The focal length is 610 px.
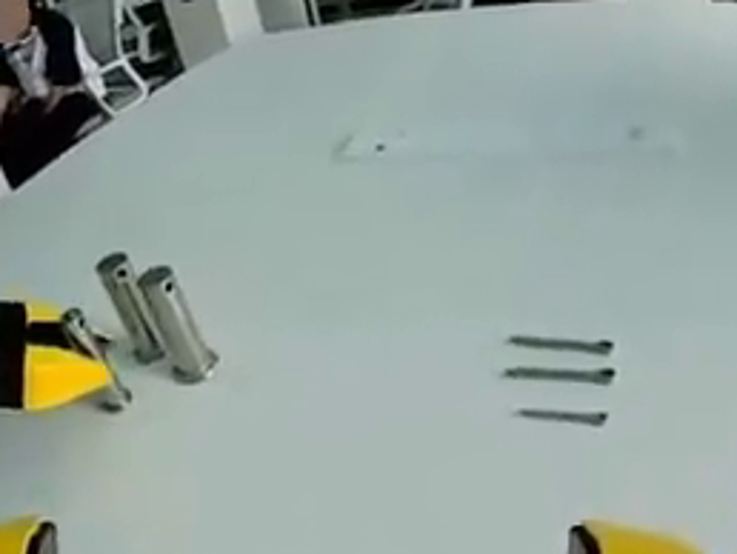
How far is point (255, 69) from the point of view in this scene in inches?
35.12

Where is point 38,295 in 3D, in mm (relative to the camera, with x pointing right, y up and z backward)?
(-263, -16, -435)

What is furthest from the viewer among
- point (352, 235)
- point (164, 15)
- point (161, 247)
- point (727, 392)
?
point (164, 15)

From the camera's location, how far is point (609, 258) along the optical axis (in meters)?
0.342

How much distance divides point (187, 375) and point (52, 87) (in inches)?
95.48

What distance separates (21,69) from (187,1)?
1482 millimetres

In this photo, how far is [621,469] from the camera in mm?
226

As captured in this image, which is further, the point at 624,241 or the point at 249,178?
the point at 249,178

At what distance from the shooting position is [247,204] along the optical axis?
492mm

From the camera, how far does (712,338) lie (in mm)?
272

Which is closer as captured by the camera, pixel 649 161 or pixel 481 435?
pixel 481 435

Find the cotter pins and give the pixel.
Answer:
[552,372]

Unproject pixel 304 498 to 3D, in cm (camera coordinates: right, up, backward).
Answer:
(-2.5, -9.5, -24.6)

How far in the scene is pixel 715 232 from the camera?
13.44 inches

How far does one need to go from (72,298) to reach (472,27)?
717 mm

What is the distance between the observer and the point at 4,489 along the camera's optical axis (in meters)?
0.266

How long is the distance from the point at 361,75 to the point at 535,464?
612 mm

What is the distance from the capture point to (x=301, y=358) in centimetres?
32.2
